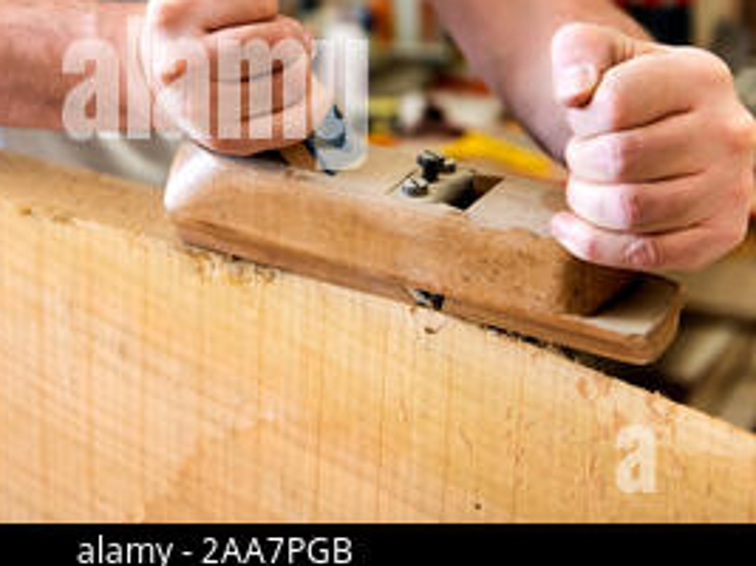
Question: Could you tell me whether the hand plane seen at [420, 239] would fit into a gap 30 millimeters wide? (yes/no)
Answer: no

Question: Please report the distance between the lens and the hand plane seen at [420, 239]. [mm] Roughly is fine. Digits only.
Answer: 784

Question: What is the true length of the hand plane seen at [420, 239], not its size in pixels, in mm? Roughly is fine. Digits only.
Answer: 220

